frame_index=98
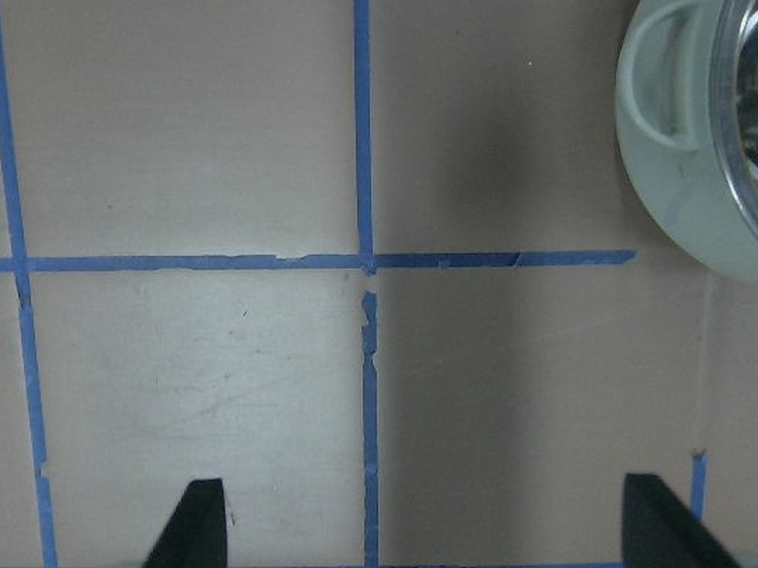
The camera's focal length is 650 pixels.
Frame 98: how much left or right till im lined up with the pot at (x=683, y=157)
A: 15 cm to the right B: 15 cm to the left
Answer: A: 15 cm to the right
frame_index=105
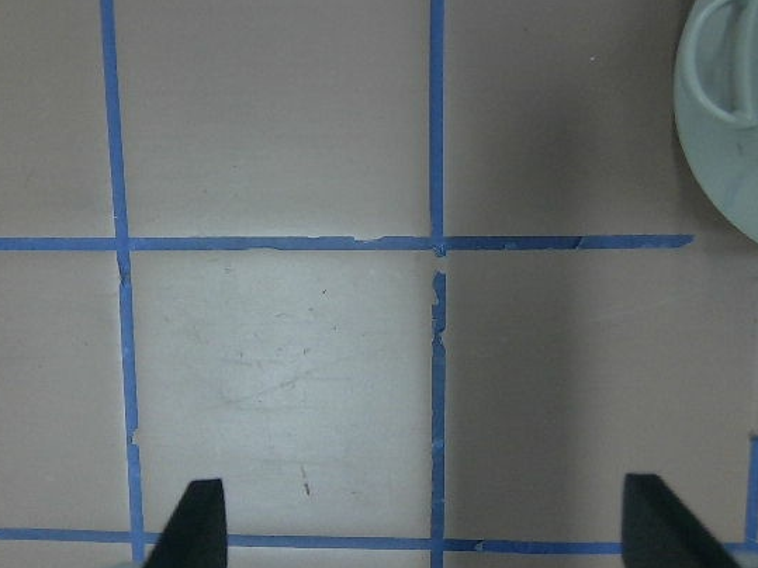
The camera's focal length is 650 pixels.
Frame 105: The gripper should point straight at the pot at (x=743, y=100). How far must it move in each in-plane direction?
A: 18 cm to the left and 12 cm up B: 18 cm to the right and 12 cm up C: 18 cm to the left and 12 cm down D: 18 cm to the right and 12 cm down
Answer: B: 18 cm to the right and 12 cm up
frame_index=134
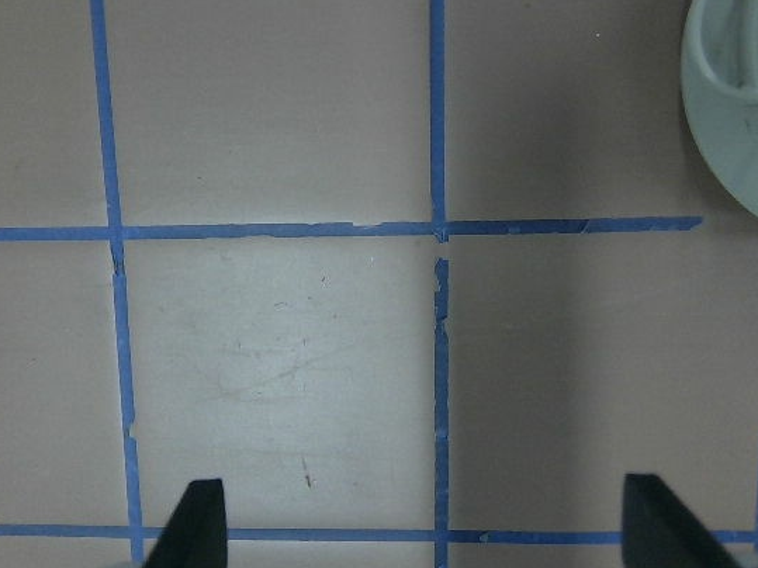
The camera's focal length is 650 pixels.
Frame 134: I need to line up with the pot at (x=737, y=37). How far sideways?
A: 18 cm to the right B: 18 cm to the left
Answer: A: 18 cm to the right
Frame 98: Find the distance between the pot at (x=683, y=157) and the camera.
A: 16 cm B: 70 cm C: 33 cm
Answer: C: 33 cm
